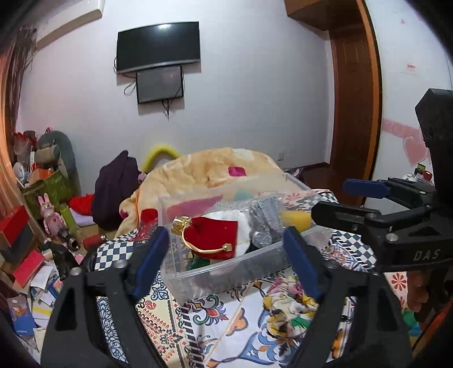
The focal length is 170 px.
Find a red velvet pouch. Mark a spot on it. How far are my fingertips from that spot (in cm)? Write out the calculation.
Where the fingertips would meet: pixel (226, 228), depth ≈ 13.1 cm
Red velvet pouch: pixel (208, 234), depth ≈ 21.0 cm
Ahead = object depth − fingertip depth = 21.0 − 13.1 = 7.9 cm
Right of the fingertips ≈ -2.3 cm
Down from the fingertips ≈ 3.0 cm
Straight-line distance = √(ahead² + right² + down²) = √(7.9² + (-2.3)² + 3.0²) = 8.8 cm
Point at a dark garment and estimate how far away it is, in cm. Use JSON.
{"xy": [117, 182], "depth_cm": 72.2}
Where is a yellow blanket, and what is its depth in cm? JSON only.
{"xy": [205, 168], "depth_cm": 82.1}
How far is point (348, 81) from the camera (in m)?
1.488
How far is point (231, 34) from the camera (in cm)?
122.2
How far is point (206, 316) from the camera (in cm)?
17.0
